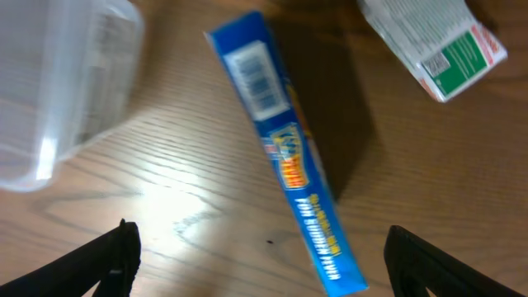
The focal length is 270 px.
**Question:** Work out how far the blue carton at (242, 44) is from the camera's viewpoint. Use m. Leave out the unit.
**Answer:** 0.122

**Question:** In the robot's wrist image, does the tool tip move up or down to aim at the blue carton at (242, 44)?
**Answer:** up

